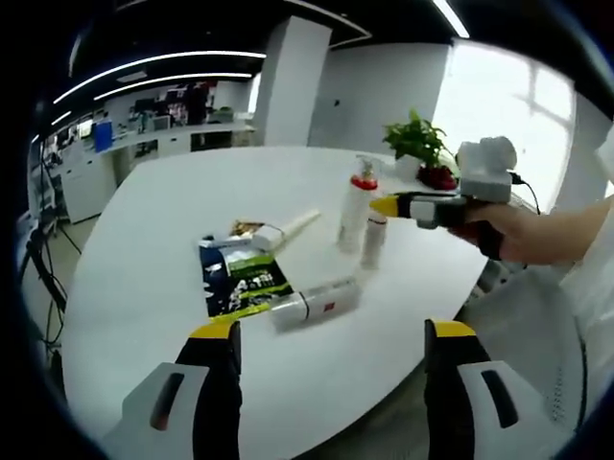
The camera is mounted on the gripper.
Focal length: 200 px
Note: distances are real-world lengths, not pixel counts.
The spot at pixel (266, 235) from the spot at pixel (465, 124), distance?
Just about 2.437 m.
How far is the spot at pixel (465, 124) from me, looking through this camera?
It's 1.609 m away.
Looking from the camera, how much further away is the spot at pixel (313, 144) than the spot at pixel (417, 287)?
Approximately 3.164 m.
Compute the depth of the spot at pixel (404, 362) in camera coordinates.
The depth is 0.194 m.
